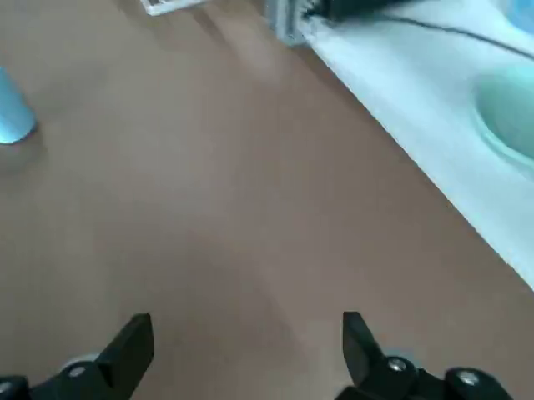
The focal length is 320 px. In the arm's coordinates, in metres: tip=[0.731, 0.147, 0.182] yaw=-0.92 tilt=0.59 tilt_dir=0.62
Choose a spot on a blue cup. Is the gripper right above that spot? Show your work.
Blue cup: pixel (17, 118)
Where the gripper would land: (256, 340)
Error right in the picture ≈ -0.304 m
Error up in the picture ≈ 0.254 m
Picture right, in the arm's axes = (cos(yaw), sin(yaw)) = (cos(-0.92), sin(-0.92)) = (0.606, -0.796)
Picture up, in the arm's axes = (-sin(yaw), cos(yaw)) = (0.796, 0.606)
Move = error right * picture right + error up * picture up = -0.304 * (0.606, -0.796) + 0.254 * (0.796, 0.606) = (0.018, 0.396) m
Goal = tip + move = (0.731, 0.147) + (0.018, 0.396) = (0.749, 0.543) m
Length of the move = sqrt(0.018^2 + 0.396^2) = 0.396 m
Lined up (within 0.02 m)? 0.396 >= 0.02, so no
